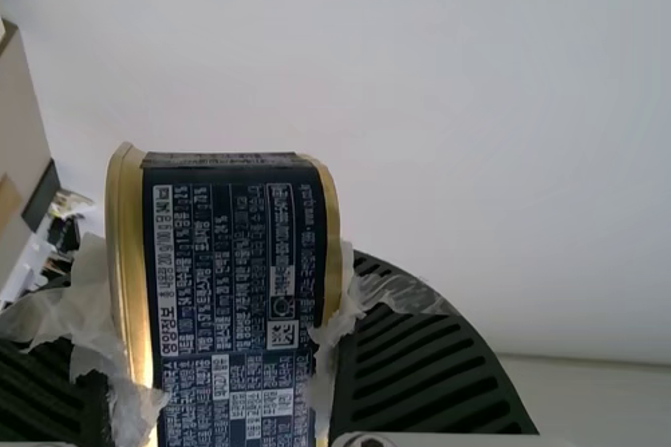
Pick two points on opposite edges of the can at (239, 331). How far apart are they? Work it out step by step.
Real size ≈ 3.7 cm
Edges: (122, 338), (308, 327)
Size in the image = √((308 - 122)² + (338 - 327)²) = 186 px
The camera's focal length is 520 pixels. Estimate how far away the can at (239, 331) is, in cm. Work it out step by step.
Distance from the camera = focal length × real size / size in the image = 520 × 3.7 / 186 = 10.3 cm
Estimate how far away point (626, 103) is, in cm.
61.8
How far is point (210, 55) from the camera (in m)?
0.774
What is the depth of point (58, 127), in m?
1.204
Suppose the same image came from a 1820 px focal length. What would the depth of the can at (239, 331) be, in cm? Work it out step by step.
Distance from the camera = focal length × real size / size in the image = 1820 × 3.7 / 186 = 36.2 cm
